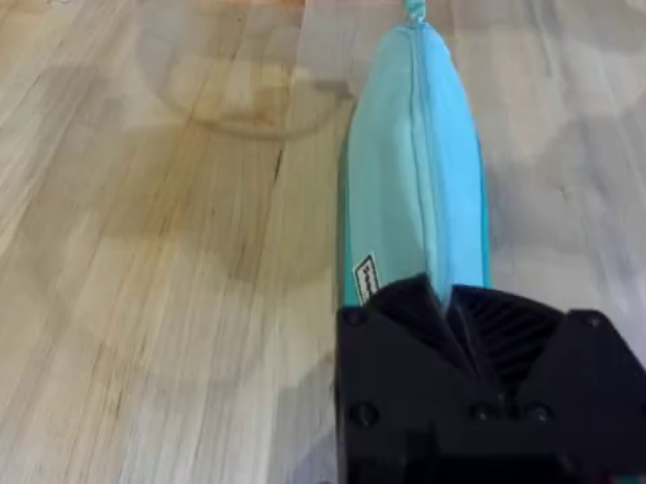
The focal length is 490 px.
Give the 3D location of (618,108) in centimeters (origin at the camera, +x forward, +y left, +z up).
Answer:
(41.4, -25.1, 11.4)

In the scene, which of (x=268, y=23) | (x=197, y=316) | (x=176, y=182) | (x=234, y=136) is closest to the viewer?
(x=197, y=316)

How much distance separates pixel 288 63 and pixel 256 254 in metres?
0.173

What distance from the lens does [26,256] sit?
274 mm

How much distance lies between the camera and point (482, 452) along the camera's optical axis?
0.310 ft

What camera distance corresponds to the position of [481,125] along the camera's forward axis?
38.0 centimetres

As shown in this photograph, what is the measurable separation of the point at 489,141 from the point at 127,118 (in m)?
0.261

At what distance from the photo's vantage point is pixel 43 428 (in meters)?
0.231

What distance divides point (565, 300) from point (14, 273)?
324 millimetres

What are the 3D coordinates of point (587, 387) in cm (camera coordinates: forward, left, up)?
(11.3, -6.1, -3.4)

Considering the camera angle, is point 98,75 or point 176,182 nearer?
point 176,182

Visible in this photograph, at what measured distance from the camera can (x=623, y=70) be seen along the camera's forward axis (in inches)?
17.43

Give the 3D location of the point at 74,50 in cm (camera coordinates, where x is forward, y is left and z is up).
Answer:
(35.9, 17.9, 13.9)

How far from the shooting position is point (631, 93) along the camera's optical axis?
428 mm

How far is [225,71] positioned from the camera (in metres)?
0.369

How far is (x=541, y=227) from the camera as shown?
0.336 meters

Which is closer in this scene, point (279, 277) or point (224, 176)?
point (279, 277)

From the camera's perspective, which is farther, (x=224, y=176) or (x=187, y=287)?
(x=224, y=176)

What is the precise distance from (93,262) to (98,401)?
0.255 feet

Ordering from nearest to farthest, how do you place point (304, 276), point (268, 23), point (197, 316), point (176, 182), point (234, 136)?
point (197, 316)
point (304, 276)
point (176, 182)
point (234, 136)
point (268, 23)

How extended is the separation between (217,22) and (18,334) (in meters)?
0.276

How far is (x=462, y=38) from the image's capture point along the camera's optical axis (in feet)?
1.422

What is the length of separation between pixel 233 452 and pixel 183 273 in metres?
0.101
